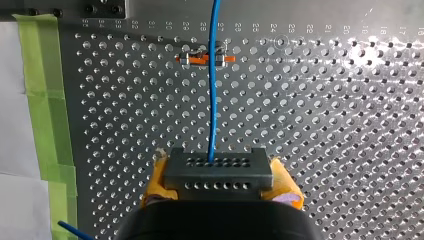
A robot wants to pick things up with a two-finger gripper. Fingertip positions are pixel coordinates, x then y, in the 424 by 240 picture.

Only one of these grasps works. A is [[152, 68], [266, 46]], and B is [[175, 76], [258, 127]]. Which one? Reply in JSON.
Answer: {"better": "A", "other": "slips"}

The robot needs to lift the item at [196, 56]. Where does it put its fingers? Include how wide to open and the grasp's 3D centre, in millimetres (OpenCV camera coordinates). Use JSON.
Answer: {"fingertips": [[192, 82], [223, 32]], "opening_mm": 43, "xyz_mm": [-4, -52, 223]}

